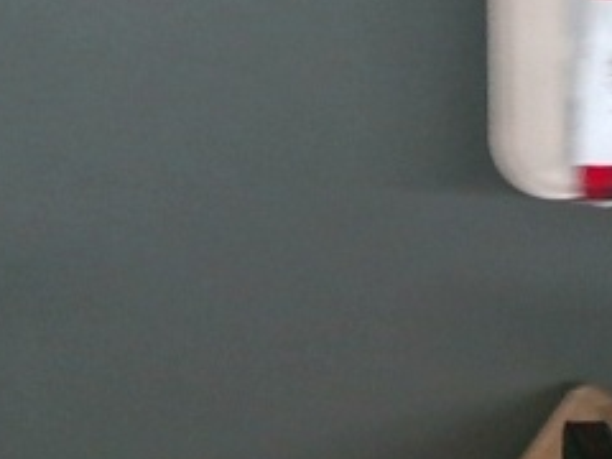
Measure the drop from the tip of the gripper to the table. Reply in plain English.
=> The tips are 14.9 inches up.
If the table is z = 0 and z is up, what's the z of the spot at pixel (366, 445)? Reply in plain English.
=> Its height is 0.0 inches.
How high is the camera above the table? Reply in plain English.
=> The camera is at 20.7 inches.
